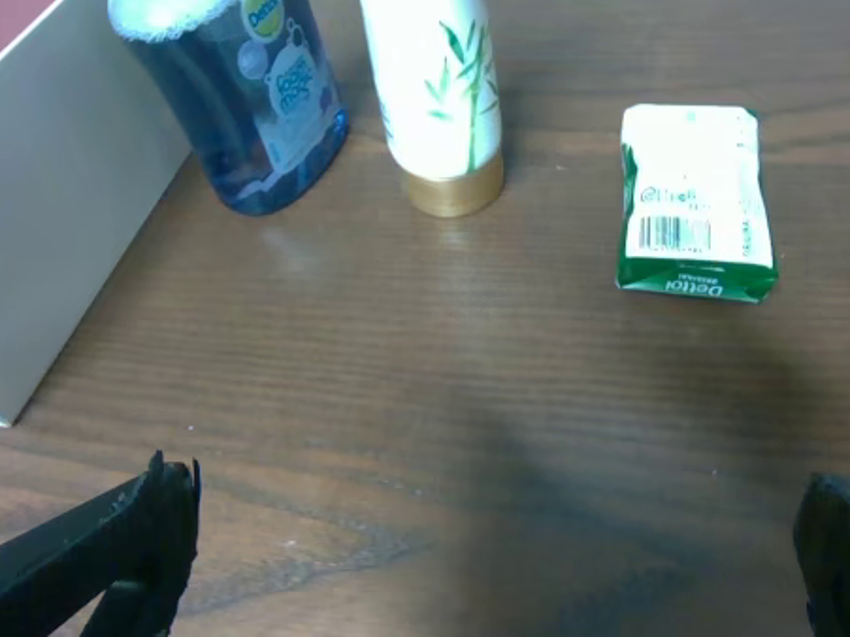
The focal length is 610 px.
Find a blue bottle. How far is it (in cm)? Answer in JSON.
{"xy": [212, 17], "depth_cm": 21.5}
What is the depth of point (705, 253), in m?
0.220
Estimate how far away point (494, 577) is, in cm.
18.6
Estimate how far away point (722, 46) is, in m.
0.333
